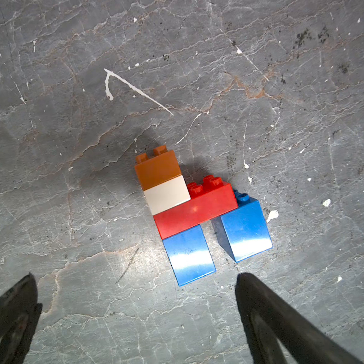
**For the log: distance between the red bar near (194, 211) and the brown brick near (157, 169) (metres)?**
~0.041 metres

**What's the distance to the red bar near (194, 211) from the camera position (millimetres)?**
~160 millimetres

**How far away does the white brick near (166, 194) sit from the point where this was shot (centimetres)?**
~15.3 centimetres

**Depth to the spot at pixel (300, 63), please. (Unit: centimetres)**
~19.9 centimetres

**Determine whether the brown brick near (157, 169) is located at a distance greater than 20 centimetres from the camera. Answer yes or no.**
no

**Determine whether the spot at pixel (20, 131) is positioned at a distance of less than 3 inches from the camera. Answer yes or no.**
no

